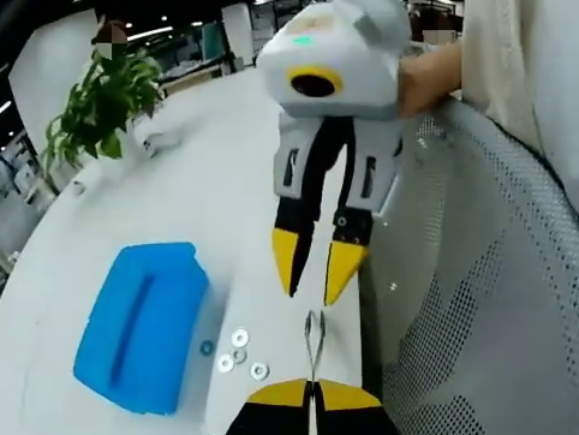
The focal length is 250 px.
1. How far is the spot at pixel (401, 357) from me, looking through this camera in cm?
Around 18.9 cm.
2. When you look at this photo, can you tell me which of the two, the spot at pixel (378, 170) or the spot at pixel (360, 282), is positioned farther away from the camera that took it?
The spot at pixel (360, 282).
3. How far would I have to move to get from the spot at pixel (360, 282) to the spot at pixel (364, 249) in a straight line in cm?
Around 12.5 cm.
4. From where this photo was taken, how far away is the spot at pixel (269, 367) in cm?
Around 18.7 cm.
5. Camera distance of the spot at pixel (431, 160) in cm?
Around 22.1 cm.
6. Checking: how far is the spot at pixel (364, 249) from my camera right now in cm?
Around 15.0 cm.
